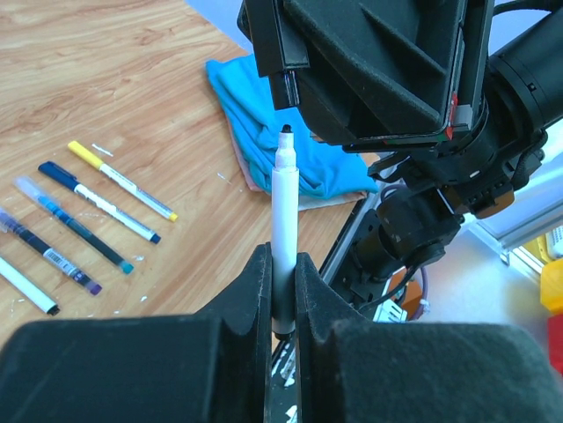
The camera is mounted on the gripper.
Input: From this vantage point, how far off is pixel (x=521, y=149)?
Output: 23.4 centimeters.
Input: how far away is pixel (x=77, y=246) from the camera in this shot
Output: 32.8 centimeters.
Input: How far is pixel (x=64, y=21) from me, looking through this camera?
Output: 48.3 centimeters.
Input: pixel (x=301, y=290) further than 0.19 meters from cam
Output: No.
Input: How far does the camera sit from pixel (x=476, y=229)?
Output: 66.9 centimeters.
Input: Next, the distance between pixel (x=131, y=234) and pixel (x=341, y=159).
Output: 33.0 centimeters.
